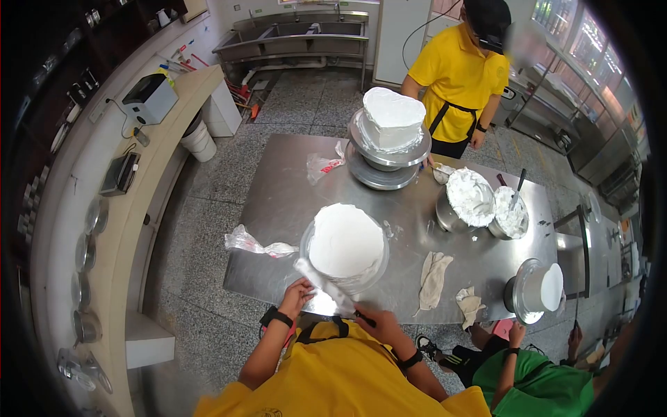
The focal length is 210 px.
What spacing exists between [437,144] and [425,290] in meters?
0.80

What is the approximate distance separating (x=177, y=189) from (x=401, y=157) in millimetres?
2043

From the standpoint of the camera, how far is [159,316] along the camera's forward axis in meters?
1.26

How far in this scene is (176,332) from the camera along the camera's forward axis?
47.86 inches

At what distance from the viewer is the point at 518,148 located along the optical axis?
1788 mm

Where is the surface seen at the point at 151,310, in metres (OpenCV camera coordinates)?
(-1.617, 0.929, 1.249)

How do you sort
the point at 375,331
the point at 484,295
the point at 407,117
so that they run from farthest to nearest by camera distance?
1. the point at 484,295
2. the point at 407,117
3. the point at 375,331

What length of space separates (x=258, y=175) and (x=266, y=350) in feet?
2.41

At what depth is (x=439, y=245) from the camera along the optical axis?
2.624ft

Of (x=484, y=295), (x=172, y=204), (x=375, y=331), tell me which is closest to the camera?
(x=375, y=331)

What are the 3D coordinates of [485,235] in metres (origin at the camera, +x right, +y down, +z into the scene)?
(0.734, 0.129, 0.808)

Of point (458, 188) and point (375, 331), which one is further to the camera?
point (458, 188)

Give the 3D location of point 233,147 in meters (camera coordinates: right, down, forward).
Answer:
(-0.963, -0.607, 1.938)

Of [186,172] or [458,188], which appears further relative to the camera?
[186,172]

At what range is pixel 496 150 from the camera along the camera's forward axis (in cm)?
182.4

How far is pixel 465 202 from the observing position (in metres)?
0.76

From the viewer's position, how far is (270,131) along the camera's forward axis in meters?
2.01

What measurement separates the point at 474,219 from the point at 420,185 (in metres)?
0.34

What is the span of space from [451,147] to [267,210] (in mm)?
1067

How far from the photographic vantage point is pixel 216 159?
1901mm

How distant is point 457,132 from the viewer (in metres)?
0.91

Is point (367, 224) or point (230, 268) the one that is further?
point (230, 268)

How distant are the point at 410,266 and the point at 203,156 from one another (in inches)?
78.82
